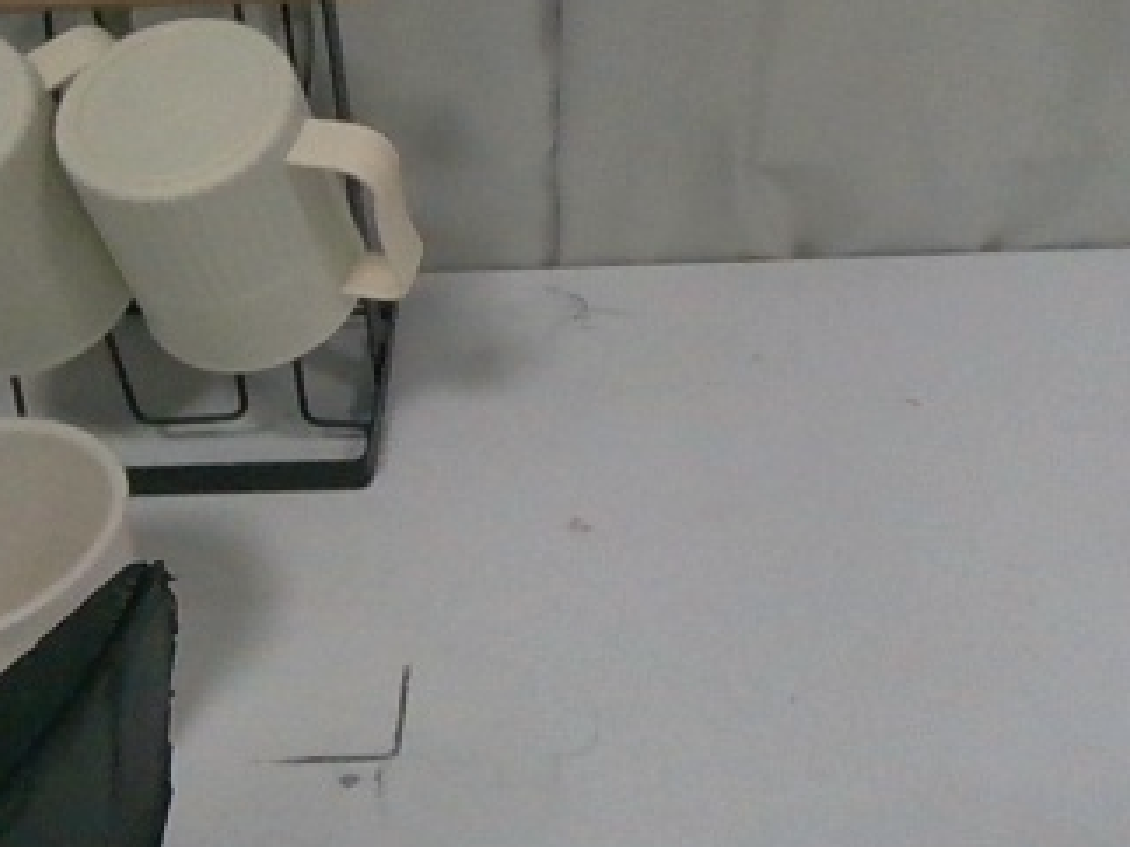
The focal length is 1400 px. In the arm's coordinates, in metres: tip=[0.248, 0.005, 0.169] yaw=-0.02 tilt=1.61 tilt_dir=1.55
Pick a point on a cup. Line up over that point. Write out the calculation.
Cup: at (208, 173)
Spot straight below the gripper: below the picture
Error right in the picture ~ -0.119 m
Error up in the picture ~ 0.294 m
Picture right, in the arm's axes = (cos(yaw), sin(yaw)) = (cos(-0.02), sin(-0.02)) = (1.000, -0.020)
Picture up, in the arm's axes = (-sin(yaw), cos(yaw)) = (0.020, 1.000)
Move = error right * picture right + error up * picture up = -0.119 * (1.000, -0.020) + 0.294 * (0.020, 1.000) = (-0.113, 0.296) m
Goal = tip + move = (0.248, 0.005) + (-0.113, 0.296) = (0.135, 0.301) m
Distance to move = sqrt((-0.113)**2 + 0.296**2) = 0.317 m
Lined up to begin with (within 0.02 m)? 0.317 >= 0.02, so no
